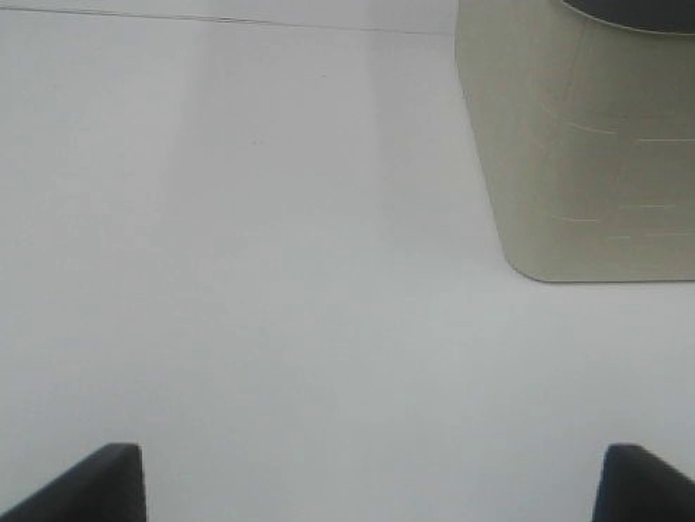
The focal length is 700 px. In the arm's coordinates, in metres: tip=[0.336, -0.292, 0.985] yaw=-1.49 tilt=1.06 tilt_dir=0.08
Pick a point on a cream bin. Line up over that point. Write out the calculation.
Cream bin: at (640, 155)
Going straight down, the gripper lands: below the picture
Gap right in the picture ≈ 0.156 m
Gap up in the picture ≈ 0.268 m
Picture right, in the arm's axes = (cos(yaw), sin(yaw)) = (cos(-1.49), sin(-1.49)) = (0.081, -0.997)
Picture up, in the arm's axes = (-sin(yaw), cos(yaw)) = (0.997, 0.081)
Move = gap right × picture right + gap up × picture up = 0.156 × (0.081, -0.997) + 0.268 × (0.997, 0.081) = (0.280, -0.134) m
Goal = tip + move = (0.336, -0.292) + (0.280, -0.134) = (0.616, -0.426) m
Distance to move = √(0.280² + (-0.134)²) = 0.310 m
Lined up before the move (within 0.02 m)? 0.310 ≥ 0.02, so no
